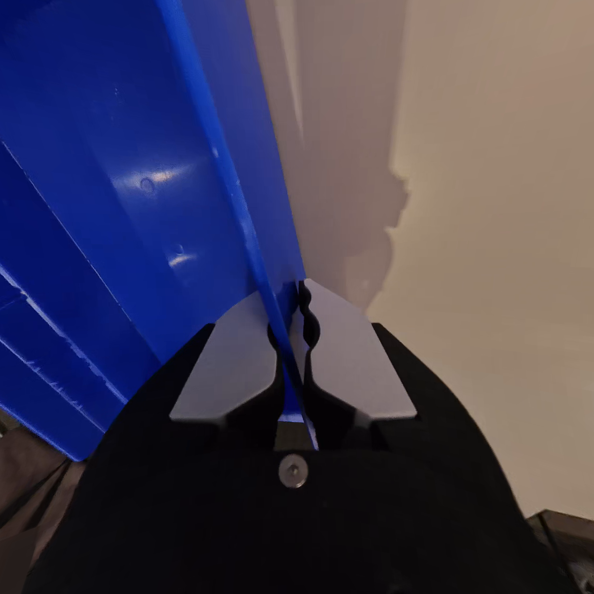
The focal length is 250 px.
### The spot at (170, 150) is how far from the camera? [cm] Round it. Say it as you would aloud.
Fifteen centimetres.

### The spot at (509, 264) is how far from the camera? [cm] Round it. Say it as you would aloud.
Sixteen centimetres.

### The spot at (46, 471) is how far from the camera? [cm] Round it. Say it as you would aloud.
Forty-one centimetres.

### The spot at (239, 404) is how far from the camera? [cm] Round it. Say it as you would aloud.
Seven centimetres.

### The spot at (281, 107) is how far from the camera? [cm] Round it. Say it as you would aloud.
Thirteen centimetres.

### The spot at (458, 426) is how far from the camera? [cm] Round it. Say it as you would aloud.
Six centimetres.

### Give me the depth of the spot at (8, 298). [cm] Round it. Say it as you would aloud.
Seventeen centimetres.

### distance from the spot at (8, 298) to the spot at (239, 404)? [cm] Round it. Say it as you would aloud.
Twenty-one centimetres.

